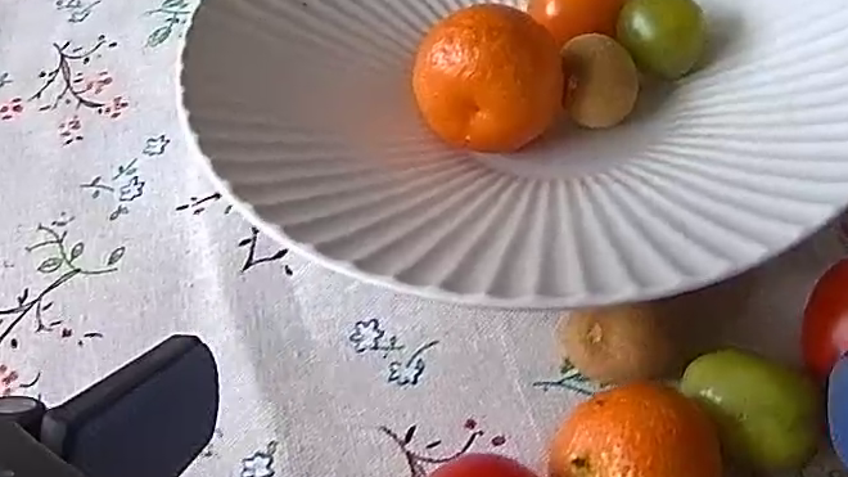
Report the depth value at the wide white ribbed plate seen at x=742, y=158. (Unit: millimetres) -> Roughly 247 millimetres.
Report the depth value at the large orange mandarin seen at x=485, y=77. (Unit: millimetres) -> Roughly 251 millimetres.
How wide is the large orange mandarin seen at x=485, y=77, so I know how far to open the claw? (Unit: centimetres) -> Just about 4.1 centimetres.
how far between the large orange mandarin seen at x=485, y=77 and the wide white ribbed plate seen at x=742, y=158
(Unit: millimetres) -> Approximately 71 millimetres.
